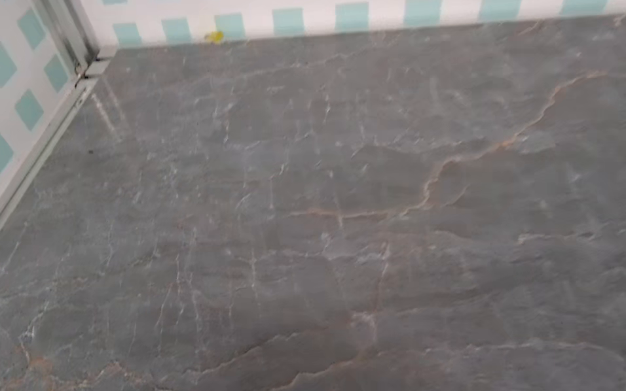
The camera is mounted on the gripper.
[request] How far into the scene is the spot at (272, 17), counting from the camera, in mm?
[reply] Approximately 436 mm.
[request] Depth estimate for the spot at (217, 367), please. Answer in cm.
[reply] The camera is 21.2 cm from the spot at (217, 367).
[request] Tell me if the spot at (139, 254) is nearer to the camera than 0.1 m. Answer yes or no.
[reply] No
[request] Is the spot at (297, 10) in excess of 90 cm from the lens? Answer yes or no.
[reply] No
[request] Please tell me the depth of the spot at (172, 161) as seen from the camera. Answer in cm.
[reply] The spot at (172, 161) sits about 31.3 cm away.
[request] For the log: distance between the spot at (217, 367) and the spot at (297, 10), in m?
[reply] roughly 0.328 m
